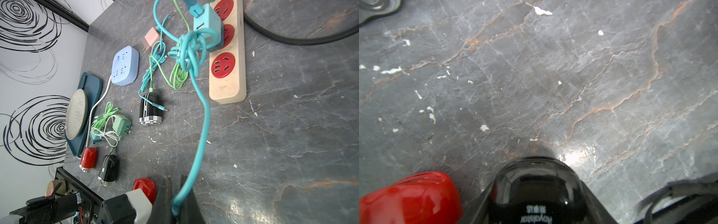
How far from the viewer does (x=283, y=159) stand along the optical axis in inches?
6.25

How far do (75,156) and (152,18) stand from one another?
0.58m

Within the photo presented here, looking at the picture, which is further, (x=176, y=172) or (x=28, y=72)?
(x=28, y=72)

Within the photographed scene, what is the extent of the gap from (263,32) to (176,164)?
253 millimetres

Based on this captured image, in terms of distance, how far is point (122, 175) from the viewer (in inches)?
13.18

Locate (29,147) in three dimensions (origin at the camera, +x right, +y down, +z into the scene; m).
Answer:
(-0.645, 0.148, 0.554)

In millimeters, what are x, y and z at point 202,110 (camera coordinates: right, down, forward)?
(50, -2, 232)

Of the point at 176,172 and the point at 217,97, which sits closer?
the point at 217,97

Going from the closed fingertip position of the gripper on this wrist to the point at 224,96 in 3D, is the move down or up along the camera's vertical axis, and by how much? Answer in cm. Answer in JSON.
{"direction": "up", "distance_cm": 7.1}

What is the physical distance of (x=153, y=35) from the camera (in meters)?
0.31

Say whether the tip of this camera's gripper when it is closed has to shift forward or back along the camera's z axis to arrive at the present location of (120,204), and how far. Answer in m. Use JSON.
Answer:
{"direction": "forward", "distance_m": 0.033}

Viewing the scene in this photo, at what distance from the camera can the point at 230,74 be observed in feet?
0.59

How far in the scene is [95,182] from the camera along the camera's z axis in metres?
0.40

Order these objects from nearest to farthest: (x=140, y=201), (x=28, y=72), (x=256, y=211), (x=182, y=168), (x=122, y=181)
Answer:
(x=140, y=201) < (x=256, y=211) < (x=182, y=168) < (x=122, y=181) < (x=28, y=72)

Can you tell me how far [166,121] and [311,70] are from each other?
235 millimetres

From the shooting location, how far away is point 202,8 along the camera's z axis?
167 millimetres

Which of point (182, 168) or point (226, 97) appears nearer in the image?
point (226, 97)

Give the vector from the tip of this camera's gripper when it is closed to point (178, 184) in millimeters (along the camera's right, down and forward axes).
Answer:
(4, 78, 142)

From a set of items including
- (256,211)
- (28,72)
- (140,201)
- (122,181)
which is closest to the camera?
(140,201)

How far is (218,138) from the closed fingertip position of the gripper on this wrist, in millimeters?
133

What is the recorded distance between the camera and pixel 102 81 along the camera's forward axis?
0.49 meters

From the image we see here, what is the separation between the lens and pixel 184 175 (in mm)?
231

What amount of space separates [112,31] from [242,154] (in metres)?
0.60

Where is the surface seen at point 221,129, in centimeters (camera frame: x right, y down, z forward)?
(7.6, 2.8, 20.7)

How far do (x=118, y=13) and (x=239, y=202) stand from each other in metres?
0.67

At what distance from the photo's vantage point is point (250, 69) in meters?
0.20

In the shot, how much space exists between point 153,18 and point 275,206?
1.514 feet
